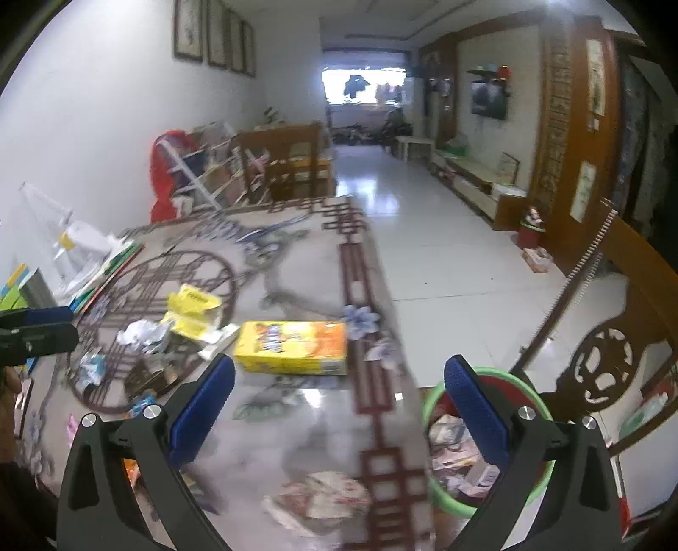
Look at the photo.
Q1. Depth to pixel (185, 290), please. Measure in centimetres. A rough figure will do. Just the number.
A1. 38

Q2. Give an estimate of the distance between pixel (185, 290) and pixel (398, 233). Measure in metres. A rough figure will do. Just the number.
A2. 1.94

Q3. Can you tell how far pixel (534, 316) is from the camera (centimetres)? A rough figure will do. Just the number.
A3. 131

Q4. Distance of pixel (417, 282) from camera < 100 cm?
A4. nope

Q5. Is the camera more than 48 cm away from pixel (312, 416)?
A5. nope

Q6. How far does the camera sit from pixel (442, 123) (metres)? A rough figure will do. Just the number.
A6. 3.40

